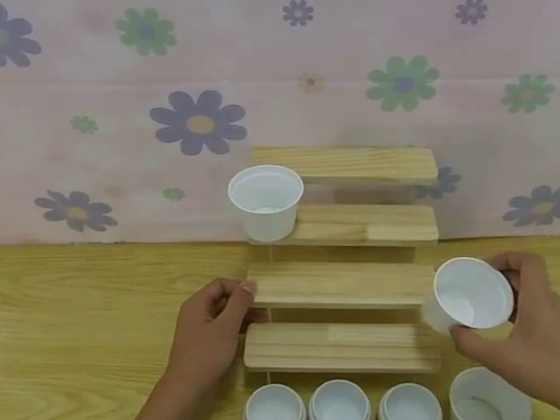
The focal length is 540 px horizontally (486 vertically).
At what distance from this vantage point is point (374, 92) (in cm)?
53.0

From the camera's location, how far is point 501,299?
1.591 feet

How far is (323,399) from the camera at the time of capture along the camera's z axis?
0.543m

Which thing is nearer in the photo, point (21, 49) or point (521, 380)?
point (521, 380)

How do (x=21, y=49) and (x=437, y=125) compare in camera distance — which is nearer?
(x=21, y=49)

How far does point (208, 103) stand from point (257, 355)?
0.946 feet

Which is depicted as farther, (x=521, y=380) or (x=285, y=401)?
(x=285, y=401)

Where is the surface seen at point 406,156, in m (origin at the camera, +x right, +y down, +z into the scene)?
(0.138, -0.065, 0.578)

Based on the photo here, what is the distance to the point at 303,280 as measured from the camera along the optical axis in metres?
0.586

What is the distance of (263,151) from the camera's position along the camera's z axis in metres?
0.588

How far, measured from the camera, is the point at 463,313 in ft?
1.617

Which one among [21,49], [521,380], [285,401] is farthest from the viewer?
[285,401]

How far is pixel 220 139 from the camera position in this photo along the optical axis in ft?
1.918

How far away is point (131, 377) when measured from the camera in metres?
0.606

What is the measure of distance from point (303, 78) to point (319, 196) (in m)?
0.192

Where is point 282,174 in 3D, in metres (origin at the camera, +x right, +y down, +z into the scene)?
(0.003, -0.039, 0.534)

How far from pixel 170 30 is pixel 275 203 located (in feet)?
0.675

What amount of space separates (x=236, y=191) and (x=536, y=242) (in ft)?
1.434

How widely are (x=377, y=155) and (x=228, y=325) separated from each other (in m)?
0.252

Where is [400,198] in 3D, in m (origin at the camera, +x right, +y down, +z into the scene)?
(0.150, -0.016, 0.658)

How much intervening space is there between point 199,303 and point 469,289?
0.869ft

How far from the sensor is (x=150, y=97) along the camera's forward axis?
0.534 m

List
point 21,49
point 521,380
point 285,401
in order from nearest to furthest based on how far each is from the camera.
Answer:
point 521,380 < point 21,49 < point 285,401
